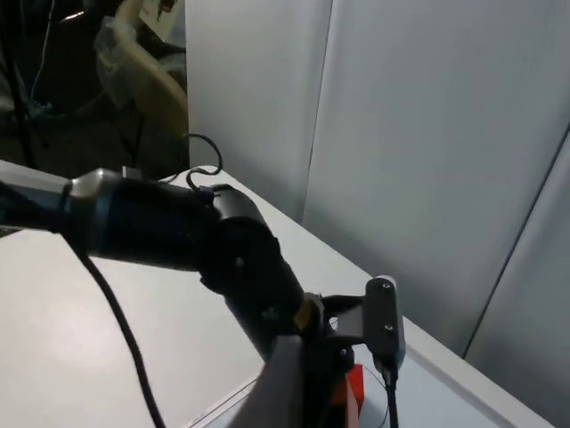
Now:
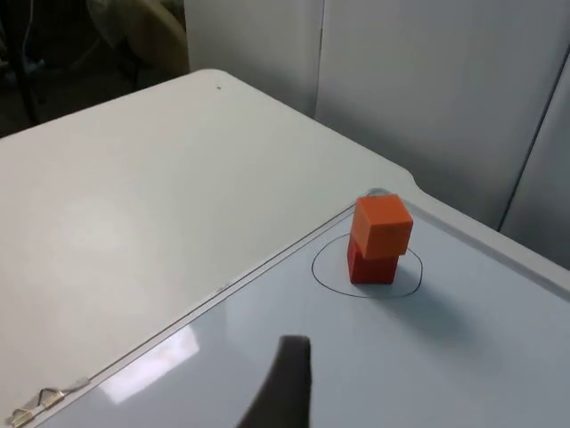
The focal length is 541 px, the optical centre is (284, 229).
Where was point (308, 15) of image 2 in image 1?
[300, 136]
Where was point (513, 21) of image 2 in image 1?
[480, 181]
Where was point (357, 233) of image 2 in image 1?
hidden
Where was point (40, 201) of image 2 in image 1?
[37, 312]
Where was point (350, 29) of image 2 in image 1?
[336, 155]
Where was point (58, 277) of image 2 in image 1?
[48, 400]
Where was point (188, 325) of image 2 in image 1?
out of view
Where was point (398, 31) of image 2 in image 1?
[379, 167]
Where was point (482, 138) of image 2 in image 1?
[451, 271]
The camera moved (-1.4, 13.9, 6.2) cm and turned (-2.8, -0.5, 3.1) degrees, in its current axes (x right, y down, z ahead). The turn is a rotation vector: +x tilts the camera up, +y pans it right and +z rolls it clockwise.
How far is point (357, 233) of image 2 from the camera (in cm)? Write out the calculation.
Match in image 1: hidden, so can't triangulate
Estimated depth: about 61.7 cm
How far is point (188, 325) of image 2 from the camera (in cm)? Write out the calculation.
Match in image 1: out of view, so can't triangulate
Estimated depth: about 59.1 cm
